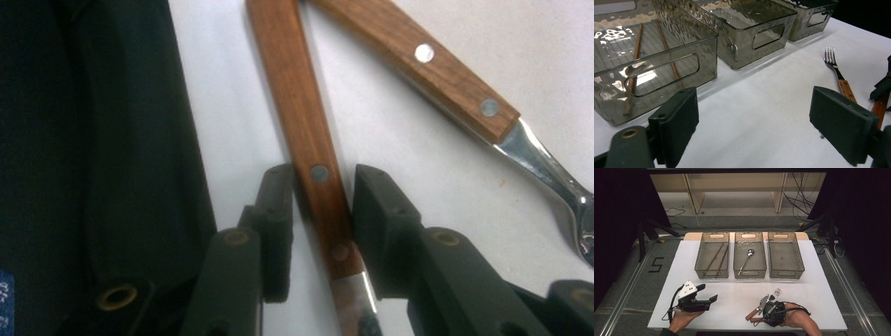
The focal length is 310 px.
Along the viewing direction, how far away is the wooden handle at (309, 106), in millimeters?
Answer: 106 mm
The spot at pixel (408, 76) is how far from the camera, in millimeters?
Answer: 103 mm
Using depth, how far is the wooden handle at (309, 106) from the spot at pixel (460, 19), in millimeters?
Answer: 63 mm
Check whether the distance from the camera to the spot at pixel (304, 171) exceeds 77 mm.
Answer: Yes
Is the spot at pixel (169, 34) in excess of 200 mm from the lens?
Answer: No
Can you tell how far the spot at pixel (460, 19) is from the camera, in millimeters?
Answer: 109 mm
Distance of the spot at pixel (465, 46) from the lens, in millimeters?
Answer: 110 mm
